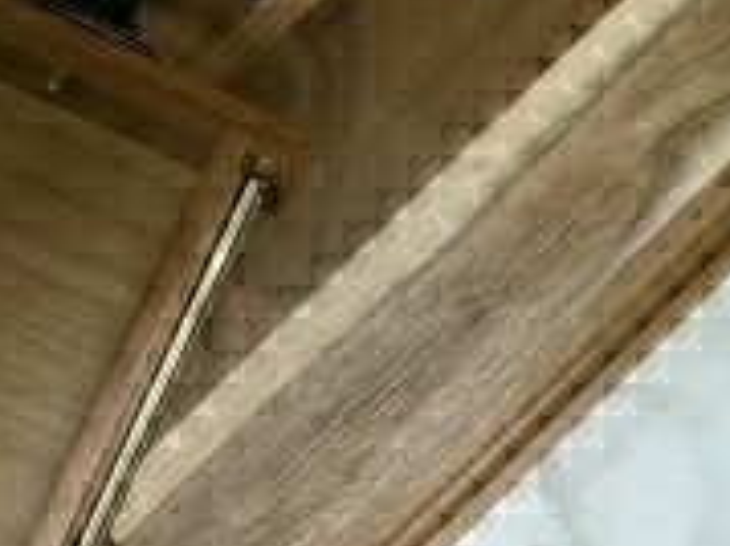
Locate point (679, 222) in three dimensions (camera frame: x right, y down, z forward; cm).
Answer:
(10.5, -1.8, 44.3)

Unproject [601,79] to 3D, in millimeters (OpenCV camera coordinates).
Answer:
(81, -67, 444)

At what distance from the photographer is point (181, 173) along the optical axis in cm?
41.4

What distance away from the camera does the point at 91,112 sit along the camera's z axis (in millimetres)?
406

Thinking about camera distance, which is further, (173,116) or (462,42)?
(462,42)

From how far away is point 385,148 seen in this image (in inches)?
17.17

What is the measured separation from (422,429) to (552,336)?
2.13 inches

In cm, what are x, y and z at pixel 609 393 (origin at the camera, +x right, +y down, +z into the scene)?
(8.3, 4.1, 44.9)

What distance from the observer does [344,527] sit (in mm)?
426

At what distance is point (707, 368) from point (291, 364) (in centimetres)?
14.3

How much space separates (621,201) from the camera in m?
0.441

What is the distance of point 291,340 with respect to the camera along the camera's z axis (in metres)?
0.429

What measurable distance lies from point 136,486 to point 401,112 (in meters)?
0.156

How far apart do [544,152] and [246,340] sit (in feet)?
0.396

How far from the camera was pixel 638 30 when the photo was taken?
0.446 meters

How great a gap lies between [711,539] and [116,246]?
222 millimetres

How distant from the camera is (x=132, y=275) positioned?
16.21 inches

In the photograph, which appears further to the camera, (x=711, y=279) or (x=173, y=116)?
(x=711, y=279)

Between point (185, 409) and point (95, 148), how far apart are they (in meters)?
0.093

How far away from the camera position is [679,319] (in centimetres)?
44.0
